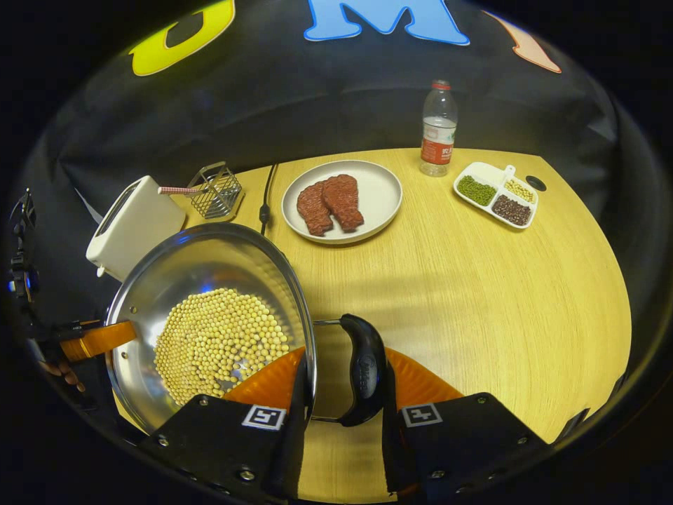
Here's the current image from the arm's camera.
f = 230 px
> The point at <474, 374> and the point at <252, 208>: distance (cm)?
Around 49.2 cm, point to point.
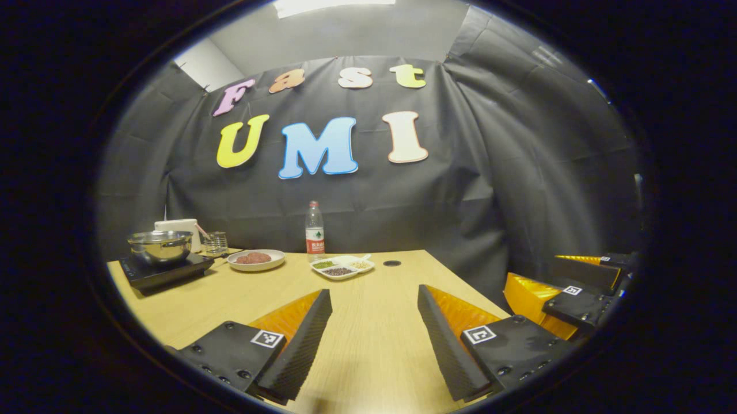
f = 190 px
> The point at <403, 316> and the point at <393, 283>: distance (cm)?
Around 14.7 cm, point to point.
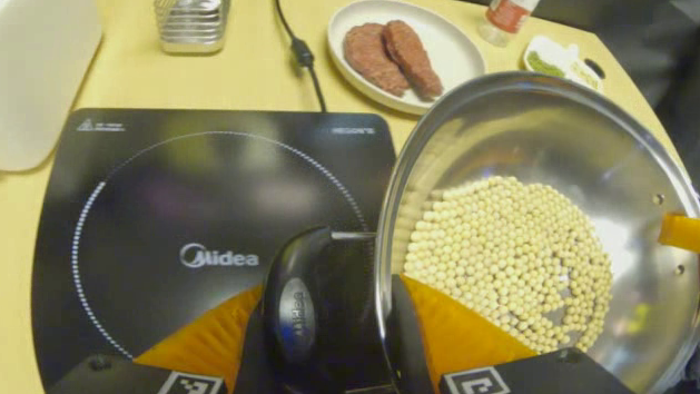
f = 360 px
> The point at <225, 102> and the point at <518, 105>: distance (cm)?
Around 27.0 cm, point to point.
